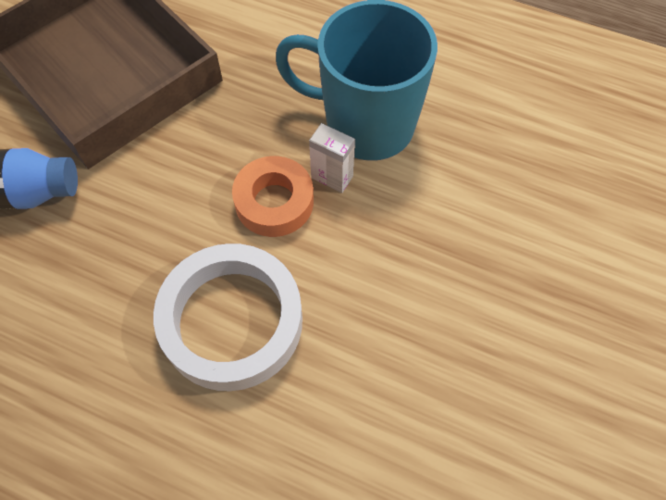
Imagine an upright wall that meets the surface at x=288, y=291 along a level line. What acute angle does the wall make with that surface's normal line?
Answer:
Roughly 0 deg.
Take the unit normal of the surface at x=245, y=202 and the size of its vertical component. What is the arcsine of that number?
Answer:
Roughly 90 deg.
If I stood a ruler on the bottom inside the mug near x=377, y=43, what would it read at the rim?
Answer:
Roughly 91 mm.
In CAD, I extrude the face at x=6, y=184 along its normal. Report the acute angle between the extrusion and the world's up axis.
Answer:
Roughly 43 deg.
